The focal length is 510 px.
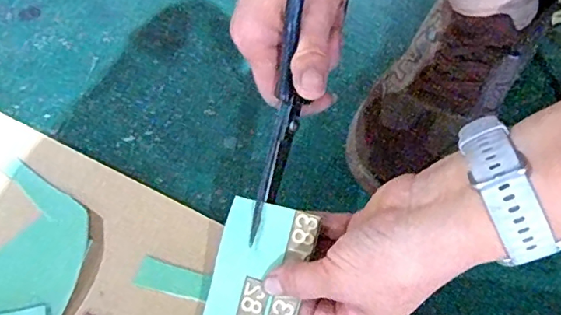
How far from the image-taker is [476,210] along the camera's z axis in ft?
0.732

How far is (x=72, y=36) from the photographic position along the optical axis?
19.90 inches

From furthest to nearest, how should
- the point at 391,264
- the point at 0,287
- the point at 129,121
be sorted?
1. the point at 129,121
2. the point at 0,287
3. the point at 391,264

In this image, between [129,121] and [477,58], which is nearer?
[477,58]

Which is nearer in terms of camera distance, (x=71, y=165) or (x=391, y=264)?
(x=391, y=264)

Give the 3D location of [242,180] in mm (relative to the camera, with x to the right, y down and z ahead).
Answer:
(-30, 19, 409)

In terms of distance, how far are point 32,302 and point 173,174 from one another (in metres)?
0.136

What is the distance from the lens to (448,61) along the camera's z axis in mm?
398

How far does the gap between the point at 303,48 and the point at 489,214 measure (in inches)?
5.07

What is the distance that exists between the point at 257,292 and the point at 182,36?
29.5 centimetres

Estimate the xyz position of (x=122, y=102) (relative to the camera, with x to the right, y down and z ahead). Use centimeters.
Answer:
(-13.6, -4.7, 45.7)

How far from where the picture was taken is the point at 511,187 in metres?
0.218

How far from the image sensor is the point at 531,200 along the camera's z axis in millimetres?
214

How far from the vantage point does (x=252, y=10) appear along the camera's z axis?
291 millimetres

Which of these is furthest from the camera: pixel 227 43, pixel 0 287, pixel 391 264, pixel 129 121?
pixel 227 43

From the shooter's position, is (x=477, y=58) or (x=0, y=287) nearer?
(x=0, y=287)

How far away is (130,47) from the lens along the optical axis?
1.628 ft

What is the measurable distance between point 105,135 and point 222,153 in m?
0.100

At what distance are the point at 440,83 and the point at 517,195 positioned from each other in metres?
0.194

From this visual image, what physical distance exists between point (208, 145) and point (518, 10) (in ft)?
0.852

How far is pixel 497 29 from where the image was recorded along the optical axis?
38.5 cm

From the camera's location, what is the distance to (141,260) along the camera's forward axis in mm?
362

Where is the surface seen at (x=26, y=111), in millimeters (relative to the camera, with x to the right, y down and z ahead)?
(-214, -38, 449)
